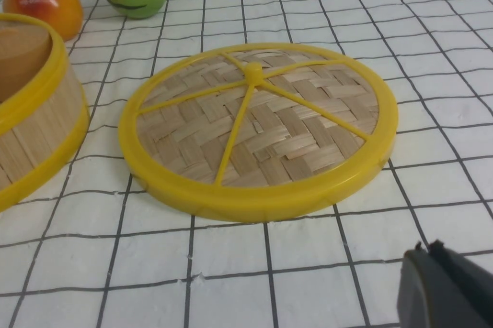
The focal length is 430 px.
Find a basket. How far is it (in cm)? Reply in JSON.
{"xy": [257, 127], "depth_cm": 32.2}
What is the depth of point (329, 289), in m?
0.249
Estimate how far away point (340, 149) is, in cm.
30.4
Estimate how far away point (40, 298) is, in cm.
26.4
